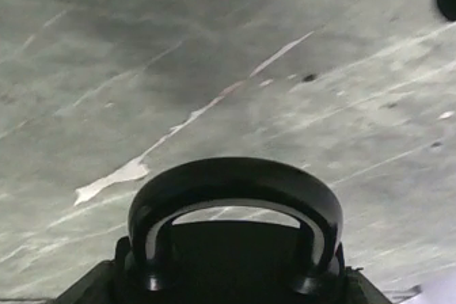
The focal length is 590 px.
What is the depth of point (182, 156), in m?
0.226
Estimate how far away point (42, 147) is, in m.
0.188
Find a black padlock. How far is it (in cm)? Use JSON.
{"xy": [227, 285], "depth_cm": 13.7}
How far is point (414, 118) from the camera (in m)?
0.262
